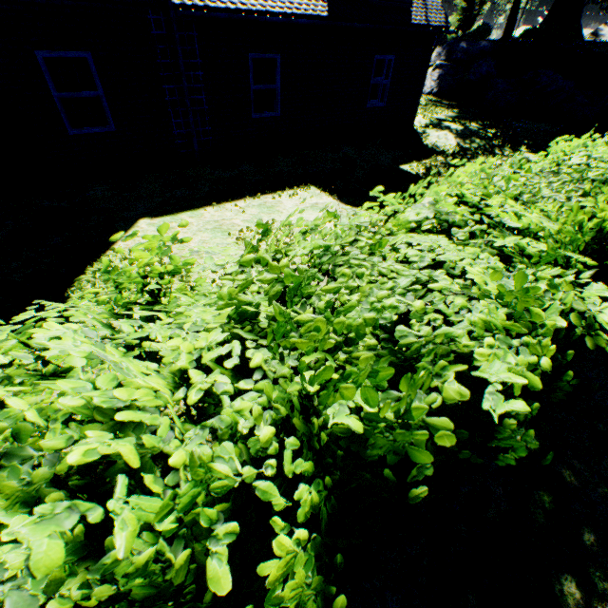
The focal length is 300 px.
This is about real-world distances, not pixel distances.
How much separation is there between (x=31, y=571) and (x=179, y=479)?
0.43 metres

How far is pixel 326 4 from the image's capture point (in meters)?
9.09

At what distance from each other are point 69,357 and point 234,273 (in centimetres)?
110

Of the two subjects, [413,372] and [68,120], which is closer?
[413,372]

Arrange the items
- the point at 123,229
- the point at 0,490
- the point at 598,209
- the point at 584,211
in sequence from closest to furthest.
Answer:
the point at 0,490, the point at 584,211, the point at 598,209, the point at 123,229

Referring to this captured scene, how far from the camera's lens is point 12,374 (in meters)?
1.41

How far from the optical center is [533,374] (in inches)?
61.2

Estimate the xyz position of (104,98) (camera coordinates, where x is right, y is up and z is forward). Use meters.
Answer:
(-4.88, 5.05, 7.46)

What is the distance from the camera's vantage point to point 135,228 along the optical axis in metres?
6.43

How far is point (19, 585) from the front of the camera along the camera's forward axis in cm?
93

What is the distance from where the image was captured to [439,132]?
1280 cm

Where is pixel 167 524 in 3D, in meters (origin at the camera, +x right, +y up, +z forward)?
(-0.41, -0.67, 0.92)

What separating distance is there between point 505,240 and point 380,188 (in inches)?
44.8

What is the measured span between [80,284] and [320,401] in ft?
17.5

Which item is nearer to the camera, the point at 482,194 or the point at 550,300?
the point at 550,300

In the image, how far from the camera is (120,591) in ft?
2.71

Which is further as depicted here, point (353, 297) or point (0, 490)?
point (353, 297)

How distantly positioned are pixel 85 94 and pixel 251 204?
15.3 ft

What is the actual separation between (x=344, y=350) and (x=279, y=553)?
2.77 feet

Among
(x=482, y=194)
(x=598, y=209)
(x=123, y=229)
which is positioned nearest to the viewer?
(x=598, y=209)

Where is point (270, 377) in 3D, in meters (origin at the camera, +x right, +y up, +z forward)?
(-0.15, -0.33, 1.35)

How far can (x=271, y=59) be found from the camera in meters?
9.24

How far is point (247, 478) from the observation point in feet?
3.46
